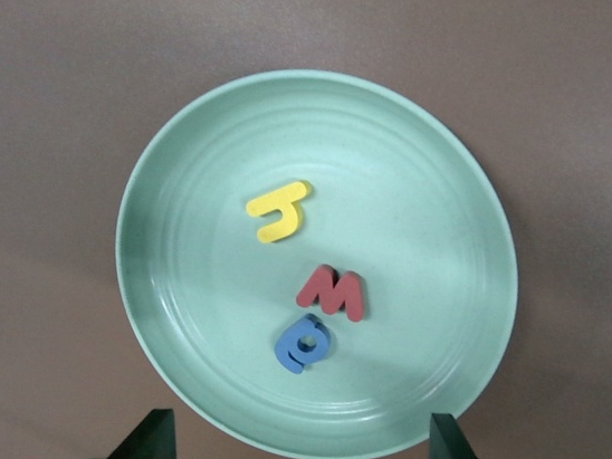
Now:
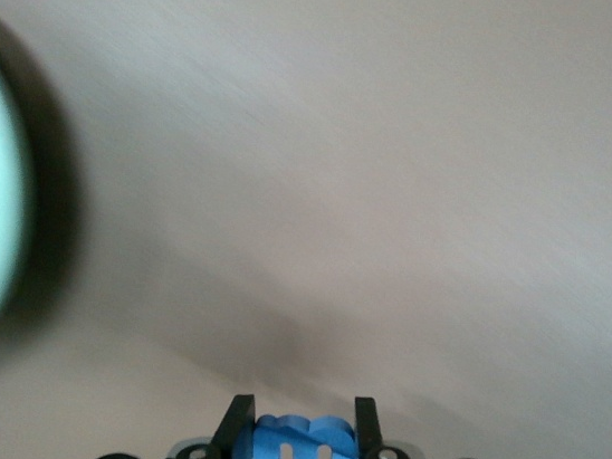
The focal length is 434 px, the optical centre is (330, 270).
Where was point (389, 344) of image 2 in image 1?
out of view
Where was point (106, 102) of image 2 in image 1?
[557, 187]
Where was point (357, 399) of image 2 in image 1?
on the gripper
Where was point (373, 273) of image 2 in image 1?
out of view
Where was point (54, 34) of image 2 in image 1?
[503, 131]
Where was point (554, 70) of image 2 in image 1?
out of view
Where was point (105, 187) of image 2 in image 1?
[552, 265]
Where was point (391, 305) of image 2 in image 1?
out of view
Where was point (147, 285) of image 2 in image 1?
[592, 347]
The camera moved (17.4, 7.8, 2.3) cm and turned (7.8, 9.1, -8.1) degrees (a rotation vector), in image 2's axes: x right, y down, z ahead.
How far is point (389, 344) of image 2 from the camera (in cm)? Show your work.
Match in image 1: out of view, so can't triangulate
Depth by eye ≈ 19.8 cm
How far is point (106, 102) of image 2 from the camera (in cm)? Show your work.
Match in image 1: (557, 187)
Lens distortion: small
Without the rotation = (557, 187) rotated by (-7.8, -9.1, 8.1) degrees = (478, 276)
Shift in x = 478 − 106 = 372 px
Pixels from centre = 478 − 330 = 148 px
Depth = (focal length × move right − pixels from centre × move ahead) ÷ shift = (434 × 17.4 − 148 × 2.3) ÷ 372 = (7551.6 − 340.4) ÷ 372 = 7211.2 ÷ 372 = 19.4 cm
